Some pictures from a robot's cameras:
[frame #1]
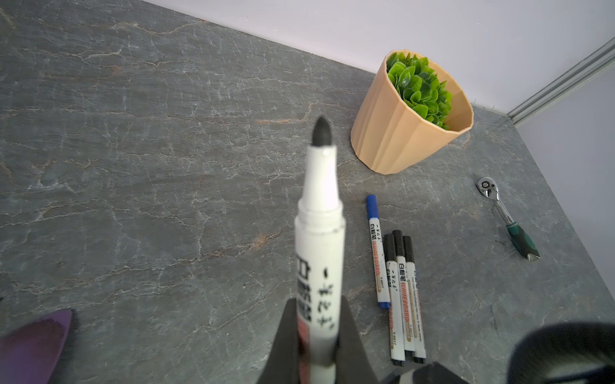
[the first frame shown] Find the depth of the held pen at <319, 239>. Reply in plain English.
Depth: 0.054 meters.
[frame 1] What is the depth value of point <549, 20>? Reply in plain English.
0.447 meters.
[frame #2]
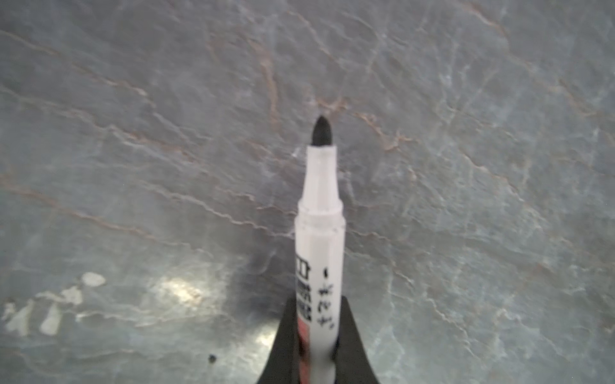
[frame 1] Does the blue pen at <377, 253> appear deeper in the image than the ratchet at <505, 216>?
Nope
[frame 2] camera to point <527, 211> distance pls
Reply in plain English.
Close to 0.116 meters.
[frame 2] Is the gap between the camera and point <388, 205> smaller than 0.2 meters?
Yep
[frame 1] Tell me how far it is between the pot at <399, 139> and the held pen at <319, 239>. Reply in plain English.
Close to 0.254 meters.
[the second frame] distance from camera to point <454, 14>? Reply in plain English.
The depth is 0.097 meters.
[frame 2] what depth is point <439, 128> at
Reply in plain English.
Depth: 0.102 meters.
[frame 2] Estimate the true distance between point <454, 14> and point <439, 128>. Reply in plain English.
About 0.047 meters.
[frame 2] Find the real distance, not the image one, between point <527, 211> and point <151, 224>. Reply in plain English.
roughly 0.181 meters
